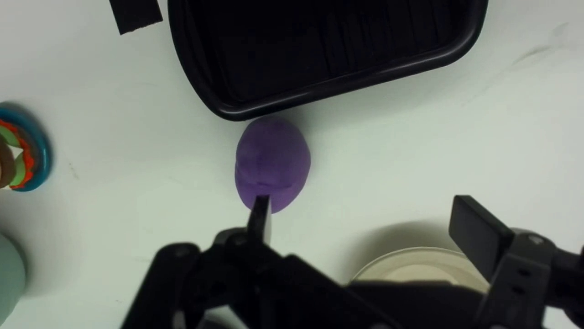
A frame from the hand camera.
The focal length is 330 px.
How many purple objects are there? There is one purple object.
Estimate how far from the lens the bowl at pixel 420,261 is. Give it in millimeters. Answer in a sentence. Relative to the camera, the bowl at pixel 420,261 sits at a depth of 291 mm.
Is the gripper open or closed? It is open.
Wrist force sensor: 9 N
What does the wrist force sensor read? The wrist force sensor reads 9 N.
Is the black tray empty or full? The black tray looks empty.
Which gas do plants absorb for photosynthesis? Carbon dioxide
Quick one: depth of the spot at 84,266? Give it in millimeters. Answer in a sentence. From where the picture was taken, the spot at 84,266 is about 414 mm away.
